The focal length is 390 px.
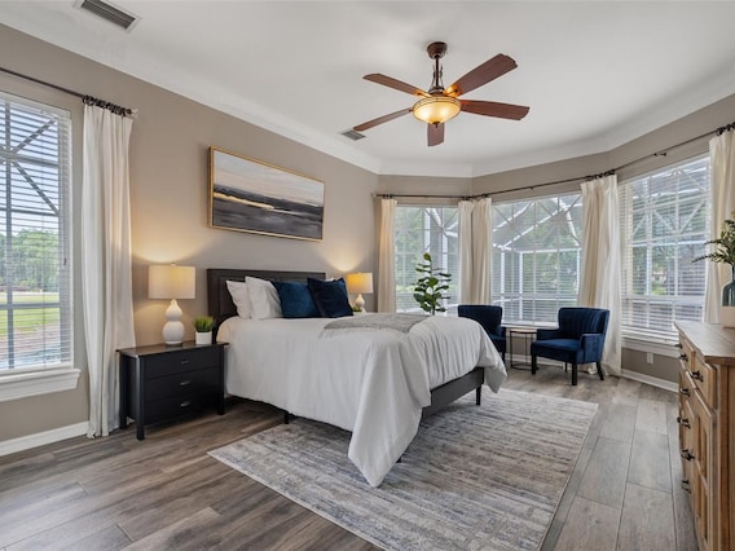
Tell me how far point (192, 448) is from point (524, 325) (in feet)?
16.2

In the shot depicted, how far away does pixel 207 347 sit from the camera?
331cm

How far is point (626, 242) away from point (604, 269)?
42cm

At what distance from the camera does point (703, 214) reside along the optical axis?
4.19 metres

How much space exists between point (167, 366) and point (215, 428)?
63 cm

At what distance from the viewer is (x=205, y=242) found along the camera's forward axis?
3882 millimetres

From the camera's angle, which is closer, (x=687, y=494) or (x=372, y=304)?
(x=687, y=494)

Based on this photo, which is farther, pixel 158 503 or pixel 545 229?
pixel 545 229

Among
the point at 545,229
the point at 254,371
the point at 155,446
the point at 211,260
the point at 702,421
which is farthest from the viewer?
the point at 545,229

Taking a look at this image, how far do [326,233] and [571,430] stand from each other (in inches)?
139

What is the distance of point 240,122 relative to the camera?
418cm

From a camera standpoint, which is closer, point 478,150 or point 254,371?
point 254,371

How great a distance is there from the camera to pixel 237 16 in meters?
2.79

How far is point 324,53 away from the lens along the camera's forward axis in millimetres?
3245

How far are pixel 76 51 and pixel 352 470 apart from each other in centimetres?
367

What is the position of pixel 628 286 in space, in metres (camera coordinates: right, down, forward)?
(3.26, 0.14, 5.00)

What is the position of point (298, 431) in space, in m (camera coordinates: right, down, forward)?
(-0.55, 1.23, 3.08)

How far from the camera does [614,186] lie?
503cm

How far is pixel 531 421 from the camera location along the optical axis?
11.2 feet

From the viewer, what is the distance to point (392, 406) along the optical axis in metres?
2.39

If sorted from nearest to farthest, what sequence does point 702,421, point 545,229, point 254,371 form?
point 702,421, point 254,371, point 545,229

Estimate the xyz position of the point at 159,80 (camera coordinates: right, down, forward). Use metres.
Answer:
(-1.86, -1.74, 3.46)

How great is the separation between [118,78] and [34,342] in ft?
7.18
